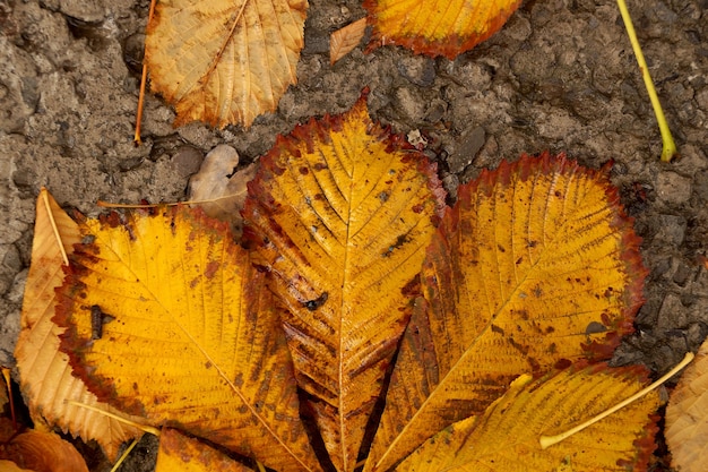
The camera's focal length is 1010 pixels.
Q: Is the leaf stem at x=615, y=408 more than 700 millimeters from where the picture was taken? Return a boolean.
A: False
Q: depth from camera for the shriveled leaf fragment at x=44, y=341
Use millimeters.
A: Somewhere near 384 millimeters.
Q: How far away from the viewer does the spot at x=19, y=232 sit (millimeters)?
A: Around 388 millimeters.
Q: need distance the leaf stem at x=615, y=408 to the spot at x=300, y=265
Use millimeters.
A: Best guess: 121 millimeters.
Q: what depth is the spot at x=363, y=180 at
Use millimeters.
A: Roughly 363 millimeters.
Q: How much distance lies between the shriveled leaf fragment at x=44, y=341 and the spot at x=19, y=232, point to point (millimeters)?
A: I'd say 43 millimeters.
Q: Is the camera more than 900 millimeters away from the spot at x=300, y=265? Return a boolean.
A: False
Q: depth of the spot at x=451, y=117
Use millimeters.
A: Looks like 398 millimeters.
